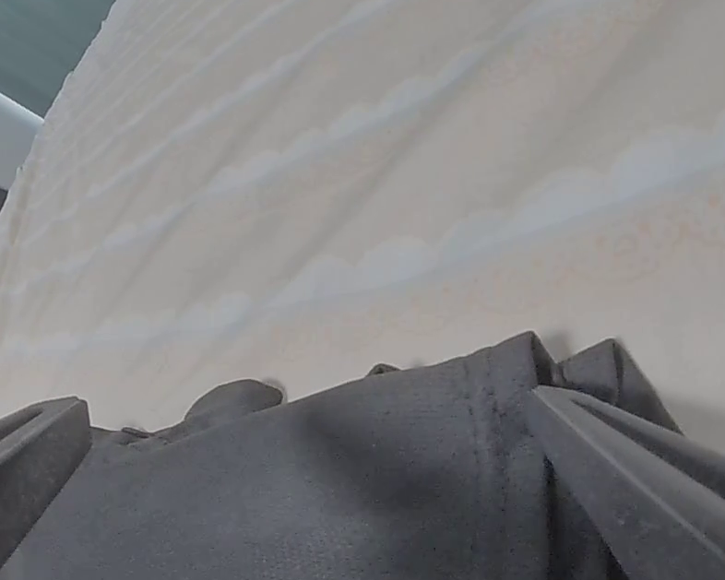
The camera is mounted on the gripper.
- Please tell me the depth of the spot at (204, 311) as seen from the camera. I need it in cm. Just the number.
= 21.6
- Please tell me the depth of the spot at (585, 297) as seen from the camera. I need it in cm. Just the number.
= 11.7
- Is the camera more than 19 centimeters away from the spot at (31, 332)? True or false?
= true
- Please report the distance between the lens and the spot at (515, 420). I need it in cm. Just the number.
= 9.9
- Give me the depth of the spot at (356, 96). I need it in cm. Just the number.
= 20.0
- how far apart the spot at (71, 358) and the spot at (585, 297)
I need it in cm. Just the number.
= 30.5
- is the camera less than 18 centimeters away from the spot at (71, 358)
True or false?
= false
